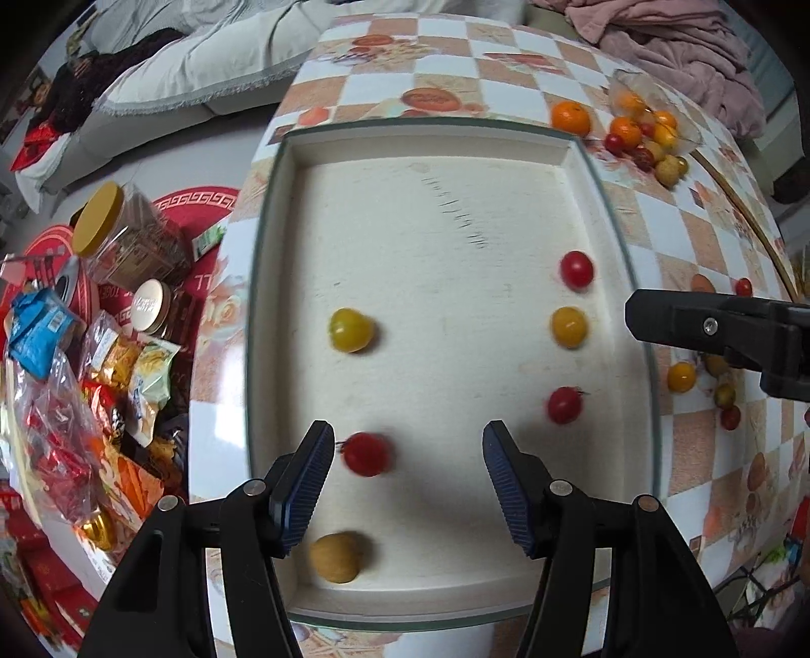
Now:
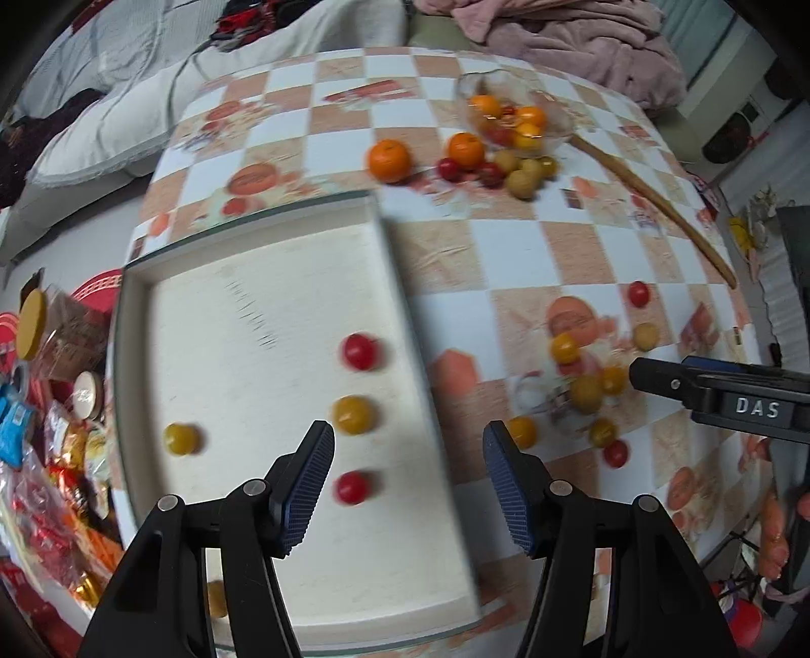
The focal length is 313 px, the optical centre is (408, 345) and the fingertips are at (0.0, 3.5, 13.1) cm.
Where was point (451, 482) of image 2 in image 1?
[652, 412]
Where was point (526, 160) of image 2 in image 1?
[669, 155]
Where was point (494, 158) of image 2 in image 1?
[645, 146]
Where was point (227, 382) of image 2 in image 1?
[424, 274]
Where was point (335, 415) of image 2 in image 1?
[555, 324]
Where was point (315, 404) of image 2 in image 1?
[531, 312]
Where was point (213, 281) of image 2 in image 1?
[403, 172]
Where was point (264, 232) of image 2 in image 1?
[464, 141]
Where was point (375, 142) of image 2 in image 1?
[550, 102]
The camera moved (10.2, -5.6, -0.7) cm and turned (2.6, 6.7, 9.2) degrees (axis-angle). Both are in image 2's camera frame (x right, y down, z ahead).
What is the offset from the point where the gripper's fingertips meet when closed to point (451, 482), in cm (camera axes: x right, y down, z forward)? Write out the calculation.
Same point in image 1: (652, 412)
Lens distortion: too large to triangulate
Estimated depth ≈ 18.2 cm
Right of the camera ≈ 2.7 cm
Down from the camera ≈ 8.6 cm
From the fingertips = (right, down, depth) - fingertips = (2.7, 8.6, 18.2) - (0.0, 3.5, 13.1) = (2.7, 5.1, 5.1) cm
Between the fingers? no
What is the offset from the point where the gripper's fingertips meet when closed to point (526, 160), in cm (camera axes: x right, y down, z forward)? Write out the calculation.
Same point in image 1: (669, 155)
Lens distortion: too large to triangulate
Estimated depth ≈ 23.3 cm
Right of the camera ≈ 10.8 cm
Down from the camera ≈ -16.8 cm
From the fingertips = (right, down, depth) - fingertips = (10.8, -16.8, 23.3) - (0.0, 3.5, 13.1) = (10.8, -20.3, 10.2) cm
Between the fingers? no
